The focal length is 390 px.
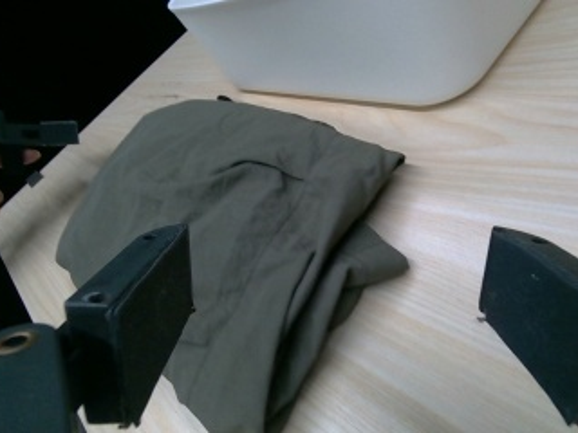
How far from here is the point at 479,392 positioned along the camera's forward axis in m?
0.132

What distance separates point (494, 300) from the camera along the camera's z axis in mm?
93

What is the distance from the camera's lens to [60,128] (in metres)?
0.407

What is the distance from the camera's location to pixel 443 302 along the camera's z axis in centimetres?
15.8

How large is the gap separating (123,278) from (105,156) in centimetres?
45.1

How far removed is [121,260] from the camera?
78 mm

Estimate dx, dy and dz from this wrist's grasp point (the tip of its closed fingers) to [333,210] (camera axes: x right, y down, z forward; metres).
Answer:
(0.009, -0.009, 0.069)

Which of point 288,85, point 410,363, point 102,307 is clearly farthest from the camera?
point 288,85

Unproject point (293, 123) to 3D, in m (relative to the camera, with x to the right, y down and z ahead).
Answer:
(0.003, -0.056, 0.236)

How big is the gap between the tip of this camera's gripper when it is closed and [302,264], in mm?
65

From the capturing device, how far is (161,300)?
0.265 ft

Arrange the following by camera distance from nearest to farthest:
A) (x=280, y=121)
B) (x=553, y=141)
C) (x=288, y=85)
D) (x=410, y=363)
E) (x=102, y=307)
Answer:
(x=102, y=307) < (x=410, y=363) < (x=553, y=141) < (x=280, y=121) < (x=288, y=85)

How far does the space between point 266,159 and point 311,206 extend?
43mm

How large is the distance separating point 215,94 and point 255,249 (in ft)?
0.911

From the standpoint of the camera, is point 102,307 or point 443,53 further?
point 443,53

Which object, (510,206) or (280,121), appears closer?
(510,206)

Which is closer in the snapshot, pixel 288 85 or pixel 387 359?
pixel 387 359

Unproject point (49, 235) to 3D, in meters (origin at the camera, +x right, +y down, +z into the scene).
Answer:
(-0.244, 0.019, 0.404)

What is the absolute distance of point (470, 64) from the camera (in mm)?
211

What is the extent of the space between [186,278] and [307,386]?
96 mm

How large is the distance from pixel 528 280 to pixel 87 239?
27.2cm

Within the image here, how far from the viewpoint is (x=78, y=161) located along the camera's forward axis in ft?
1.687

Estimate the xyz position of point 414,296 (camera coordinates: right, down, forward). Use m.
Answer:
(0.053, 0.034, 0.166)

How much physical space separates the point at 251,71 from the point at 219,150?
0.396ft

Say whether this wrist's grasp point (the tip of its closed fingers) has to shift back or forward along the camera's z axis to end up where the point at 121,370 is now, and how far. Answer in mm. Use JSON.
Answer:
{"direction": "back", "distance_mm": 47}

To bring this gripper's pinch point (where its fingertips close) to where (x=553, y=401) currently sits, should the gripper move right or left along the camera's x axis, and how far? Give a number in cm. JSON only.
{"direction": "right", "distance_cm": 3.9}

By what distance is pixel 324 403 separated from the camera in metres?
0.157
